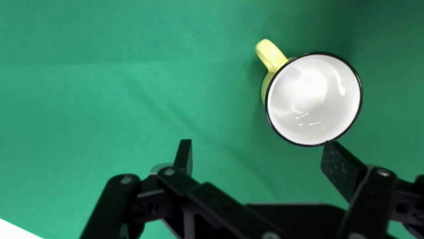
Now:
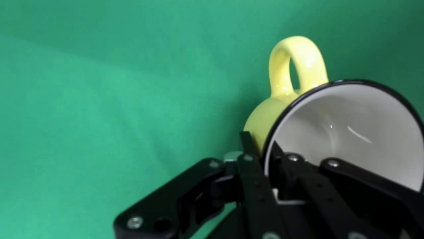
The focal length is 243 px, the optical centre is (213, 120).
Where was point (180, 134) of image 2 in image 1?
[187, 97]
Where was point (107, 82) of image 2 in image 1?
[126, 74]
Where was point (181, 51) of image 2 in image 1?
[168, 36]
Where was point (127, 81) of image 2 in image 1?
[139, 70]
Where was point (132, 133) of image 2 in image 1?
[154, 105]
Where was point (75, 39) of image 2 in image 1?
[96, 50]
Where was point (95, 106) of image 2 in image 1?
[124, 94]
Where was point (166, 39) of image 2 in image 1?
[156, 30]
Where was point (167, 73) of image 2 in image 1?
[164, 55]
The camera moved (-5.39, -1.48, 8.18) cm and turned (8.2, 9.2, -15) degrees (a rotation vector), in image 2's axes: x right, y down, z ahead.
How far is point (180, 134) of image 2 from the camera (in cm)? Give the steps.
In image 1: (187, 97)
Lens distortion: small
Without the rotation = (187, 97) rotated by (-8.2, -9.2, 15) degrees = (150, 120)
Parallax in x = 150 − 180 = -30 px
Pixels from centre = 150 − 213 = -63 px
Depth = (focal length × move right − pixels from centre × move ahead) / parallax = (243 × (-5.39) − (-63) × 8.18) / (-30) = (-1309.77 − (-515.34)) / (-30) = -794.43 / (-30) = 26.5 cm
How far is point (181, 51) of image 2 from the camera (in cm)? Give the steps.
In image 1: (168, 36)
Lens distortion: small
Without the rotation = (168, 36) rotated by (-8.2, -9.2, 15) degrees = (148, 57)
Parallax in x = 148 − 181 = -33 px
Pixels from centre = 148 − 213 = -65 px
Depth = (focal length × move right − pixels from centre × move ahead) / parallax = (243 × (-5.39) − (-65) × 8.18) / (-33) = (-1309.77 − (-531.7)) / (-33) = -778.07 / (-33) = 23.6 cm
